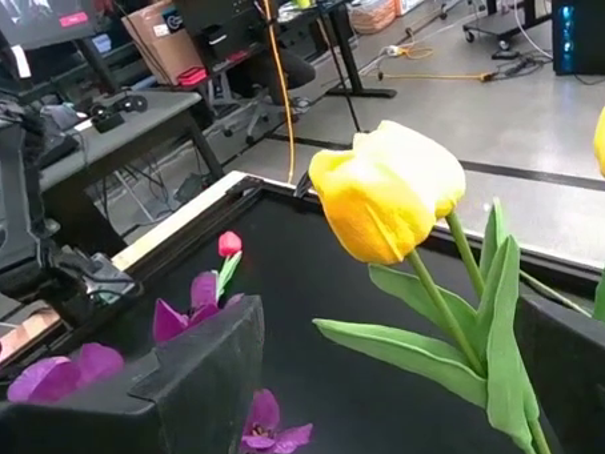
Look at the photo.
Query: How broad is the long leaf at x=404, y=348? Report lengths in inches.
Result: 0.6 inches or so.
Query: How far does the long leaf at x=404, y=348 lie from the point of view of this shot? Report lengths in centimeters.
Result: That's 17.2 centimeters.
